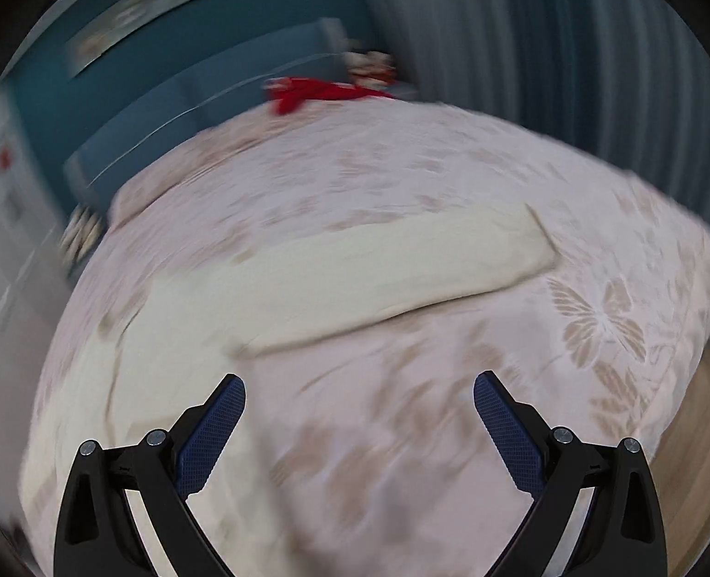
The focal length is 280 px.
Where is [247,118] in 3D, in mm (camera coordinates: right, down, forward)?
(-552, -873, 1199)

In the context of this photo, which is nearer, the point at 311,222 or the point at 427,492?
the point at 427,492

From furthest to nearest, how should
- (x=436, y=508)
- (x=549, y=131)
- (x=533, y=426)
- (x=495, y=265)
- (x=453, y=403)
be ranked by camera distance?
(x=549, y=131) > (x=495, y=265) > (x=453, y=403) > (x=436, y=508) > (x=533, y=426)

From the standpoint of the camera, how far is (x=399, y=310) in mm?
313

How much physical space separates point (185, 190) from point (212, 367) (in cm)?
105.0

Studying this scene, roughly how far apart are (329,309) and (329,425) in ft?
0.468

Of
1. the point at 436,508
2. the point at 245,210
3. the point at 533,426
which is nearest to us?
the point at 533,426

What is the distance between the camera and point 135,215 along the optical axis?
110.1 cm

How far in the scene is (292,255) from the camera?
43.4 cm

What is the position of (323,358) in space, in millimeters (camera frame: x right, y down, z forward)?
(-34, 74, 298)

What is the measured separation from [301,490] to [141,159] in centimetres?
185.5

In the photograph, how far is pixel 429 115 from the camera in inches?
32.77

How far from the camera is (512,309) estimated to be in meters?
0.270

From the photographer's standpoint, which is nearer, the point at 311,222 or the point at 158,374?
the point at 158,374

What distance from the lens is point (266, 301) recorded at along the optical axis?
36.5cm

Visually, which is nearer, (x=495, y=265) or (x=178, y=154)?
(x=495, y=265)

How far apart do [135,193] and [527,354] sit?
5.394 feet

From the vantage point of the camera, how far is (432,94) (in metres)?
1.436

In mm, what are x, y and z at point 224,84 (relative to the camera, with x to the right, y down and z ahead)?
(-779, -1222, 1246)

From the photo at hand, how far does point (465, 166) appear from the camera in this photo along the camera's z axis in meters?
0.514

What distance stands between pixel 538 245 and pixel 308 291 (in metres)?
0.304

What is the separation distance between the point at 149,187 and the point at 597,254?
1.663m

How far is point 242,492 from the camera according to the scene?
8.21 inches
